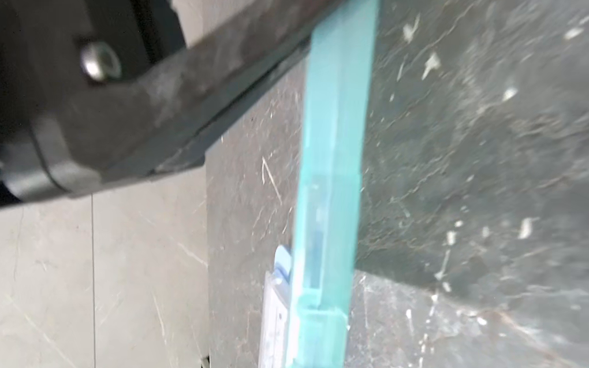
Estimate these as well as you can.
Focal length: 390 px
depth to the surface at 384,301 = 8 inches
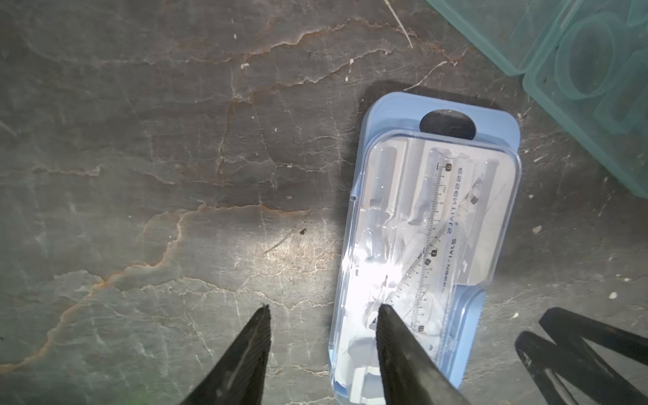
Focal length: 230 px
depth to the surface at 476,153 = 5 inches
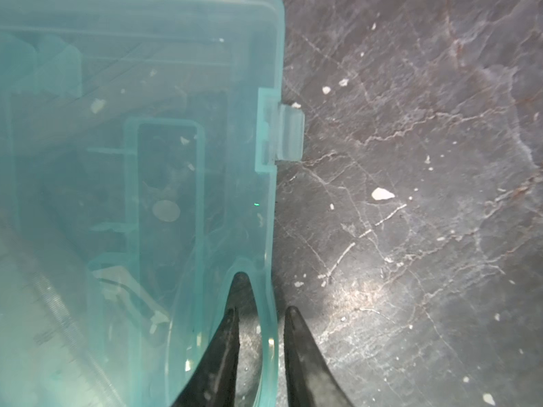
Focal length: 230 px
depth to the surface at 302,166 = 4 inches
